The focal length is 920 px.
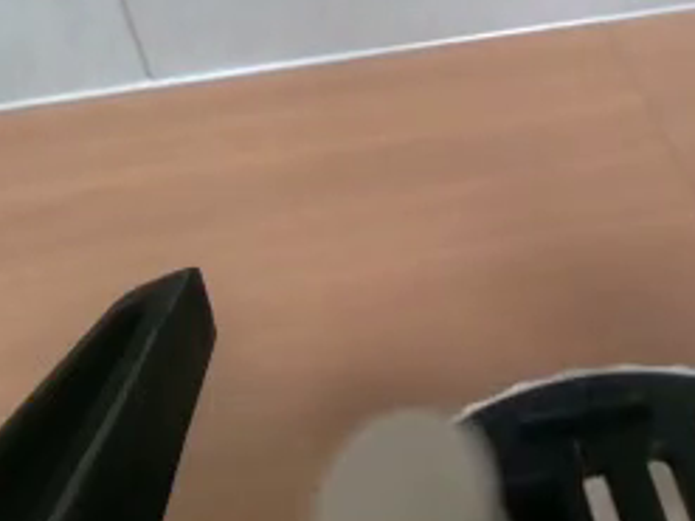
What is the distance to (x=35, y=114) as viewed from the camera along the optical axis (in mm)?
623

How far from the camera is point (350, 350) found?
0.468m

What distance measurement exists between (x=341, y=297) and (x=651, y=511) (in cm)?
31.9

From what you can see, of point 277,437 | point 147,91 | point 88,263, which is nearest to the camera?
point 277,437

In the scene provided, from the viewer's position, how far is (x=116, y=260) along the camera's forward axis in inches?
20.74

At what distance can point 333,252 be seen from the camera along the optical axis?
517 mm

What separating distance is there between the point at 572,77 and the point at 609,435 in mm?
447

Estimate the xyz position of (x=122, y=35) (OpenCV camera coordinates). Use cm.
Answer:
(-14.3, -14.7, 63.8)

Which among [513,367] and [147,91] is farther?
[147,91]

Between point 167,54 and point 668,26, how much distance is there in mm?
349

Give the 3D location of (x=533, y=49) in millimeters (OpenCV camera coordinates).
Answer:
(130, -146, 629)

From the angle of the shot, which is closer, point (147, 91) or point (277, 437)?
point (277, 437)

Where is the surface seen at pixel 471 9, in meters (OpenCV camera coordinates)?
(0.089, -0.175, 0.645)

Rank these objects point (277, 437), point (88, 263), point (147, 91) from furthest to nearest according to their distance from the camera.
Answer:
point (147, 91), point (88, 263), point (277, 437)

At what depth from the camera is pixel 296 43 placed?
0.649 metres

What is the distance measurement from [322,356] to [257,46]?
269mm

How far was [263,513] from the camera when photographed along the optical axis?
41.2 cm

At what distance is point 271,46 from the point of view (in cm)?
64.9

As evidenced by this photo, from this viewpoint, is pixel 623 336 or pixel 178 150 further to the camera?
pixel 178 150

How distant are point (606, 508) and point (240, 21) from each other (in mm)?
515

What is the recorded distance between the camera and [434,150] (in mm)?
565

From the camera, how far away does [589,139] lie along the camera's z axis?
1.844 ft

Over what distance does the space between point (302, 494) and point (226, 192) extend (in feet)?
0.682
